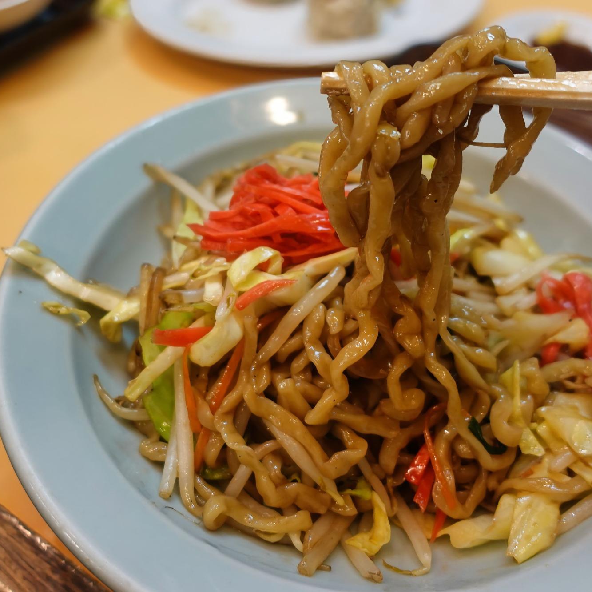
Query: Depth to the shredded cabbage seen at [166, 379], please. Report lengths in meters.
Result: 0.201m
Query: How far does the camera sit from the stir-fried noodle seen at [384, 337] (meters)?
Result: 0.187m
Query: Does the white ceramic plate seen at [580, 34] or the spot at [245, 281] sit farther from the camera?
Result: the white ceramic plate seen at [580, 34]
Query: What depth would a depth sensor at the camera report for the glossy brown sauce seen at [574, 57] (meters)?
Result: 0.348m
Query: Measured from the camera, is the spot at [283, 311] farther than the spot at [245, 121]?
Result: no
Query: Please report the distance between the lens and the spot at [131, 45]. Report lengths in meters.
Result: 0.376m
